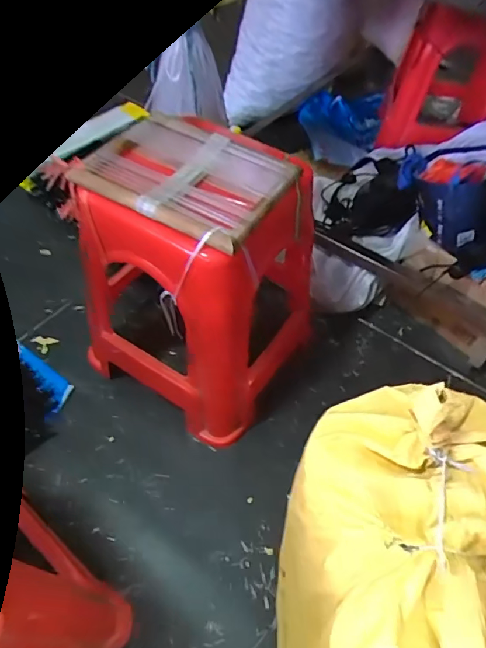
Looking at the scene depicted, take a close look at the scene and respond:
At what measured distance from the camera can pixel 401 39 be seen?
6.023 ft

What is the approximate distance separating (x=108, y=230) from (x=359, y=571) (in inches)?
22.75

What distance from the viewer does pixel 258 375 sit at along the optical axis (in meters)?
0.981

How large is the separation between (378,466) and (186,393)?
528mm

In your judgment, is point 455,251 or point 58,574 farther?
point 455,251

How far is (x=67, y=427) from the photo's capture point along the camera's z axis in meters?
1.006

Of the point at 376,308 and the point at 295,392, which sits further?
the point at 376,308

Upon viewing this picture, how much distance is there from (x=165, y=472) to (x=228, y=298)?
0.445 meters

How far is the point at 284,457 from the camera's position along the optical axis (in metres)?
1.009

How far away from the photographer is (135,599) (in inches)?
32.53

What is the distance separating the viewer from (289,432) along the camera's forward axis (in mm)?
1043

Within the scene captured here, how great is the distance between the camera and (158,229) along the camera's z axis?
68.0 cm

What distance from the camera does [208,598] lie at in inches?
33.26

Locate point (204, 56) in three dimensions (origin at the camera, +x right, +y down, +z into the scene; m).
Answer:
(-0.076, -0.521, 0.902)

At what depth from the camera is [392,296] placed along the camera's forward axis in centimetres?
126.8

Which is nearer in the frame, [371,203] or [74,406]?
[74,406]

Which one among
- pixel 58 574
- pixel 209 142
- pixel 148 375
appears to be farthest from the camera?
pixel 148 375

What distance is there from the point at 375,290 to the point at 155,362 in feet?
2.064

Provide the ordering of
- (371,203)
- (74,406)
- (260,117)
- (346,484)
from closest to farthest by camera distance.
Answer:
(346,484) < (74,406) < (371,203) < (260,117)

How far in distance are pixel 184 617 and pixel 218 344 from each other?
48.8 cm

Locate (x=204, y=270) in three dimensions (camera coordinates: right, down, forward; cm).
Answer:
(-5.8, -8.0, 68.9)

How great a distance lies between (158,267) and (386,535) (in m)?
0.492

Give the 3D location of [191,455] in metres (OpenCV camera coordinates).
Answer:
(-0.112, 0.287, 1.010)
